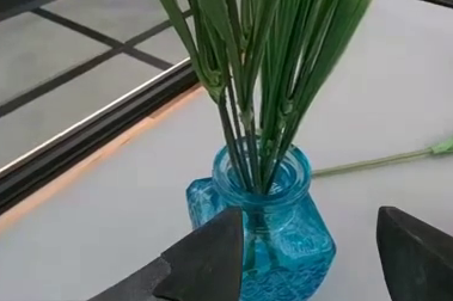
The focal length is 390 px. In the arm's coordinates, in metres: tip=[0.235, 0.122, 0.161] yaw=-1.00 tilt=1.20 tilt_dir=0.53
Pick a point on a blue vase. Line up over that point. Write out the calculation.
Blue vase: pixel (288, 239)
Going straight down, the gripper lands: below the image
Offset right in the image ~ 0.003 m
Offset up in the image ~ 0.049 m
Image right, in the arm's axes = (cos(yaw), sin(yaw)) = (cos(-1.00), sin(-1.00)) = (0.540, -0.841)
Image up, in the arm's axes = (-sin(yaw), cos(yaw)) = (0.841, 0.540)
Move = offset right * image right + offset up * image up = 0.003 * (0.540, -0.841) + 0.049 * (0.841, 0.540) = (0.043, 0.024) m
Target = tip + move = (0.235, 0.122) + (0.043, 0.024) = (0.278, 0.146) m
Distance to move = sqrt(0.043**2 + 0.024**2) = 0.049 m
Lined up to begin with (within 0.02 m)? 0.049 >= 0.02, so no
